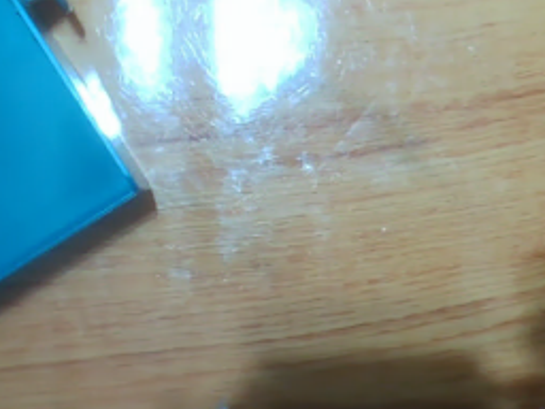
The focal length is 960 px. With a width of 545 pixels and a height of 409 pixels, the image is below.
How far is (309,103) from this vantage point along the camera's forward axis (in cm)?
42.6

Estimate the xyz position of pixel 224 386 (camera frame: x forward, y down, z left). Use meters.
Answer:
(0.428, 0.081, 0.021)

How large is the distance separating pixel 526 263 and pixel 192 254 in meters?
0.15

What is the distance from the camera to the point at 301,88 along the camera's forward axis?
1.395ft

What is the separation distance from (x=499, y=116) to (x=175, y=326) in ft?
0.56

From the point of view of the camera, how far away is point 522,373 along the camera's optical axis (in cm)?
43.1

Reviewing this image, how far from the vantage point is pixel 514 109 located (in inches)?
16.84

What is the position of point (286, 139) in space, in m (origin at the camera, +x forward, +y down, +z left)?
(0.426, -0.029, -0.006)

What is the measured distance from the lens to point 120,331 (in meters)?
0.43

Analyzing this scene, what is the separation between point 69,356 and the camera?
42.6 centimetres

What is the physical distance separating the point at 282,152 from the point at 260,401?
11.1 centimetres

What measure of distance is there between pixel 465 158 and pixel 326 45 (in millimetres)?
79

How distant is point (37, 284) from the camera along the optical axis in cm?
42.5

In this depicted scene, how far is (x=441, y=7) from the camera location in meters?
0.43

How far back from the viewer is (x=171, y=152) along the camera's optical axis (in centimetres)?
42.5

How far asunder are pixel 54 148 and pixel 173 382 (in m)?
0.12

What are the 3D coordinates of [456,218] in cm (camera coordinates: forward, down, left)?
(42.9, 0.6, -8.1)

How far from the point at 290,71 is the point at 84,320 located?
5.65 inches
